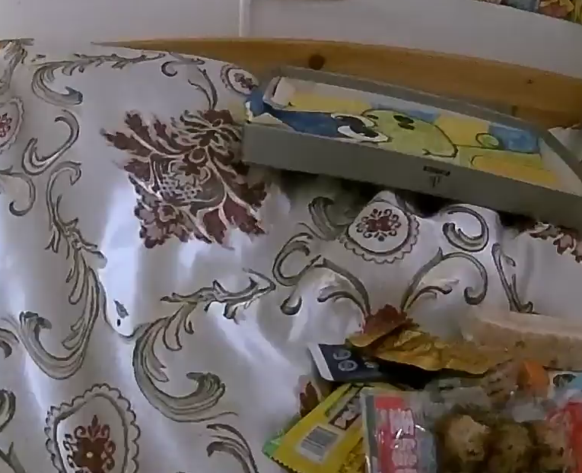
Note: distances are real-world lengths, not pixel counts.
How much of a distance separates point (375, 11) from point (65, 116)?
467 millimetres

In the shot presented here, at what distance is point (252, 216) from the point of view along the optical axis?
497mm

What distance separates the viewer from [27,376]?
28.1 cm

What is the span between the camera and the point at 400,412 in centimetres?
28.4

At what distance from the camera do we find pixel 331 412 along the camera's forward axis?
1.043 ft

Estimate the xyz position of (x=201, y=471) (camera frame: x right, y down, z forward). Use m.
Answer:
(-0.045, 0.117, 0.263)

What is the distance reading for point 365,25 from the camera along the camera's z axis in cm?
74.7

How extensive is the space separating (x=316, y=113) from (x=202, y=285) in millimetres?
319

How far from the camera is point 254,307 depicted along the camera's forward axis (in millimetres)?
399

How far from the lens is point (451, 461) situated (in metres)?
0.273

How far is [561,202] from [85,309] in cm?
40.8

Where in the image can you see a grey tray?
(423,145)

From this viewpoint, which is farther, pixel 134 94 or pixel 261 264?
pixel 134 94

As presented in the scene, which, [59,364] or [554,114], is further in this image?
[554,114]

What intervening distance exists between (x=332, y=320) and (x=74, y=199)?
8.39 inches

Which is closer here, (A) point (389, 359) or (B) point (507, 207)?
(A) point (389, 359)

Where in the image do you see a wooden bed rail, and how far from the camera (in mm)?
(271, 55), 693 mm

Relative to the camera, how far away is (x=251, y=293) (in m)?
0.406

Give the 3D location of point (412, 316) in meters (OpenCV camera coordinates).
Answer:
(0.091, 0.058, 0.410)

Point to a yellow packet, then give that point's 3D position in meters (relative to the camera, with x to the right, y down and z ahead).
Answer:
(316, 442), at (0.015, 0.111, 0.291)
